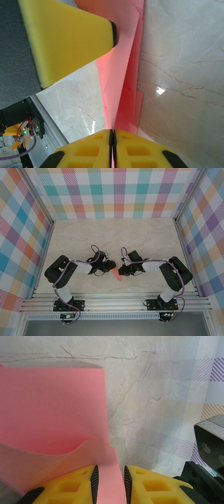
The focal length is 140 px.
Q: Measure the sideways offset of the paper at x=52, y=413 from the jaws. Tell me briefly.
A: 28 mm left, roughly.
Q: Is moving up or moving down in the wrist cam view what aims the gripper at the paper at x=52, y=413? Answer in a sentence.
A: Move the hand up.
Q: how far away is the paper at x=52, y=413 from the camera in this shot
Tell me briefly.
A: Roughly 66 mm.
